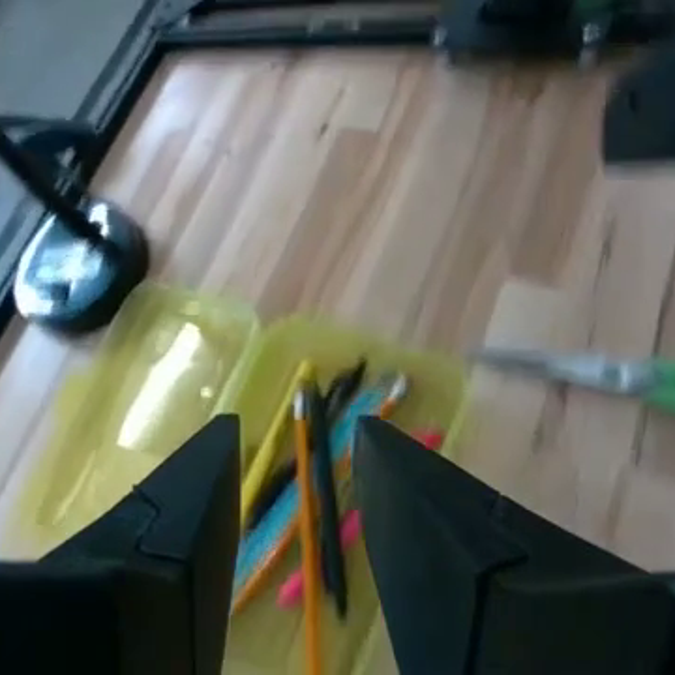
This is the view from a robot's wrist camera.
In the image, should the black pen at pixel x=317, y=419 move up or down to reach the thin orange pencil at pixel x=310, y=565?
down
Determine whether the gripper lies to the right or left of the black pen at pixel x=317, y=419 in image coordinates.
left
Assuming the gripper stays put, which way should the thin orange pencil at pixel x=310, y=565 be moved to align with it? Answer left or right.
left
